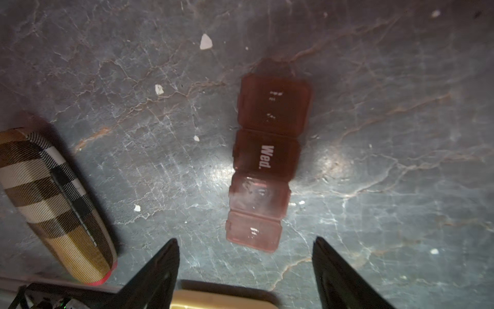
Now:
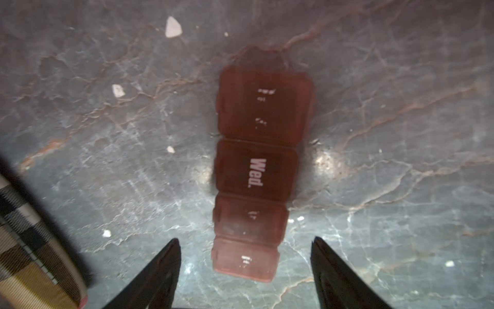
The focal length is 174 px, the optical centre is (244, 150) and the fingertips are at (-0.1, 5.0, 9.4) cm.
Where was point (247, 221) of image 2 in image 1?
[257, 197]
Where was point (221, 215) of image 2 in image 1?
[235, 191]
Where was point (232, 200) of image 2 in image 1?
[245, 179]
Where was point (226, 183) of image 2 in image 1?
[241, 164]
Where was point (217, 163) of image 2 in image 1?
[234, 149]
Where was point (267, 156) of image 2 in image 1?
[275, 143]
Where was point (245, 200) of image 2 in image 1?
[256, 178]
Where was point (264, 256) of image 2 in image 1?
[269, 228]
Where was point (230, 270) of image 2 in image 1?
[240, 240]
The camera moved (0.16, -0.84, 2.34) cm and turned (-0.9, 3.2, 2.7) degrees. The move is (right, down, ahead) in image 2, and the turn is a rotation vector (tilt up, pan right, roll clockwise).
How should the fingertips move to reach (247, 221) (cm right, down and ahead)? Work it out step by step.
Match in image 1: (257, 197)
Lens distortion: small
Without the rotation = (257, 197) rotated by (0.9, -3.2, -2.7) degrees = (249, 194)
Parallax in y = 194 - 221 = -27 px
Pixels from centre = 194 - 150 = 44 px
Depth = (focal length × move down - pixels from centre × move ahead) / parallax = (174 × (-0.84) - 44 × 2.34) / (-27) = (-146.16 - 102.96) / (-27) = -249.12 / (-27) = 9.2 cm
Right of the camera ≈ 0.2 cm
Down from the camera ≈ 3.6 cm
From the fingertips = (right, down, depth) - fingertips = (0.2, 3.6, 9.2) - (-0.1, 5.0, 9.4) = (0.3, -1.4, -0.2) cm
Between the fingers? maybe
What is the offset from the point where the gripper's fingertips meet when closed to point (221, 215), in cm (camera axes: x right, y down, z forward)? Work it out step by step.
Match in image 1: (235, 191)
Lens distortion: small
Without the rotation = (235, 191) rotated by (0.9, -3.2, -2.7) degrees = (227, 189)
Parallax in y = 189 - 215 = -26 px
Pixels from centre = 189 - 150 = 39 px
Depth = (focal length × move down - pixels from centre × move ahead) / parallax = (174 × (-0.84) - 39 × 2.34) / (-26) = (-146.16 - 91.26) / (-26) = -237.42 / (-26) = 9.1 cm
Right of the camera ≈ -1.2 cm
Down from the camera ≈ 3.2 cm
From the fingertips = (right, down, depth) - fingertips = (-1.2, 3.2, 9.1) - (-0.1, 5.0, 9.4) = (-1.1, -1.8, -0.3) cm
Between the fingers? maybe
